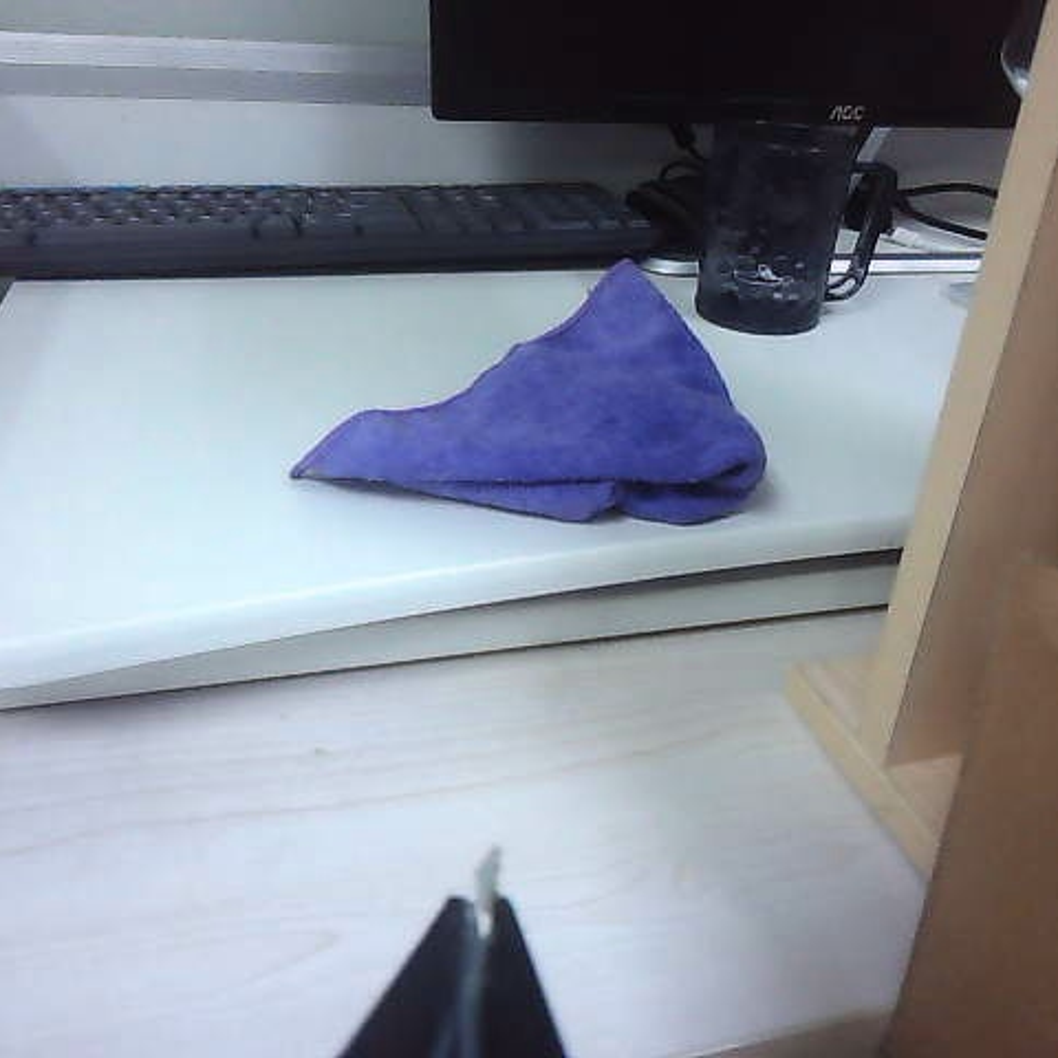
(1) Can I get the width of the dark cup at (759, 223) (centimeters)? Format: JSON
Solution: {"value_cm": 7.1}
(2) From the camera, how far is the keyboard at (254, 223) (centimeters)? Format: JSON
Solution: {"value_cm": 59.0}
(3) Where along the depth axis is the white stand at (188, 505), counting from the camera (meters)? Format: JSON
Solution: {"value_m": 0.365}
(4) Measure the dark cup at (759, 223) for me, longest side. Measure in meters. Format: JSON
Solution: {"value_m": 0.103}
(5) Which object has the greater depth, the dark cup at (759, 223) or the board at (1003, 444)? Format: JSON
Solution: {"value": "dark cup"}
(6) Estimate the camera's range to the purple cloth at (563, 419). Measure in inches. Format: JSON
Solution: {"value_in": 14.5}
